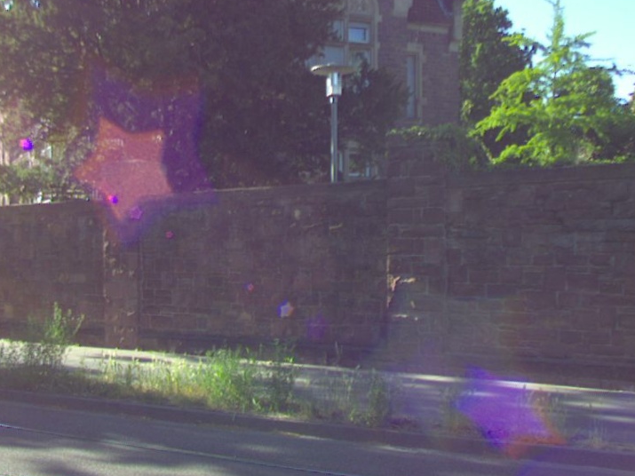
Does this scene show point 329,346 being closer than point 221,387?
No

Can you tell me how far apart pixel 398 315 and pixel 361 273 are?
72cm

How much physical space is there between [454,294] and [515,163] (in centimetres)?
162

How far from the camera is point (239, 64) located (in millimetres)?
17631

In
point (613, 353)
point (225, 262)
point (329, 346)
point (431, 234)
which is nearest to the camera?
point (613, 353)

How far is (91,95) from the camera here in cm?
1803

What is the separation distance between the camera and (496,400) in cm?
882

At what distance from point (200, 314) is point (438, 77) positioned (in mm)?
28385

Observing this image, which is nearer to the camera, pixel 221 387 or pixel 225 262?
pixel 221 387

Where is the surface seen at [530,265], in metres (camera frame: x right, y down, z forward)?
(2.29, 0.29, 10.09)

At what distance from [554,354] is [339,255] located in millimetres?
2831

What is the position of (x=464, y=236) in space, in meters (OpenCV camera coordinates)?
(1.65, -0.01, 10.45)

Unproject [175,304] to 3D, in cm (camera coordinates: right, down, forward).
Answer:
(-207, 93, 1268)

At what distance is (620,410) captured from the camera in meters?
8.21

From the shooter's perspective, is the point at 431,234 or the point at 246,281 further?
the point at 246,281

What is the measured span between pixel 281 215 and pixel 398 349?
2335mm

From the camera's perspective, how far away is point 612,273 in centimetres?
968

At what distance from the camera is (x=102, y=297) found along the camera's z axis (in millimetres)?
13423

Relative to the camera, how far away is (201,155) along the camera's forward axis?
1957 centimetres

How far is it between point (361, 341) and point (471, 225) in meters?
1.96

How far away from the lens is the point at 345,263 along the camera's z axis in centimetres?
1126

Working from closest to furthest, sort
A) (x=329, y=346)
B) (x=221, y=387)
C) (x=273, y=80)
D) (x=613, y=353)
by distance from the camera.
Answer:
(x=221, y=387) < (x=613, y=353) < (x=329, y=346) < (x=273, y=80)

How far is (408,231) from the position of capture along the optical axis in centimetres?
1066
